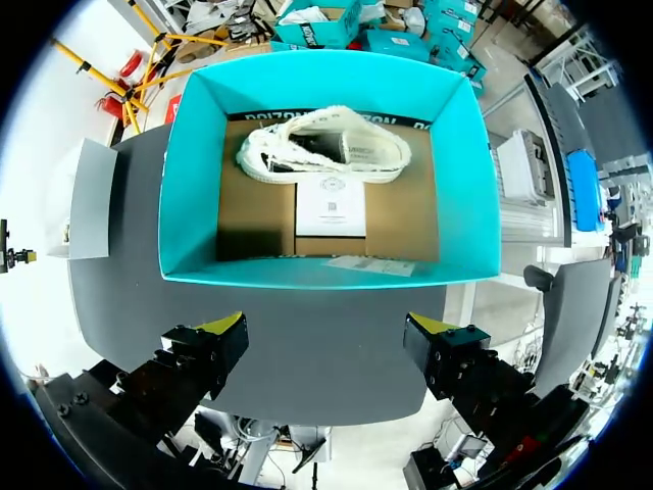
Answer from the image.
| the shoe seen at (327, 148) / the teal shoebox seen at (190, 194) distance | 0.209 m |
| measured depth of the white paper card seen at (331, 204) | 0.344 m |
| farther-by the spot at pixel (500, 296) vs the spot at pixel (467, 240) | 0.832 m |
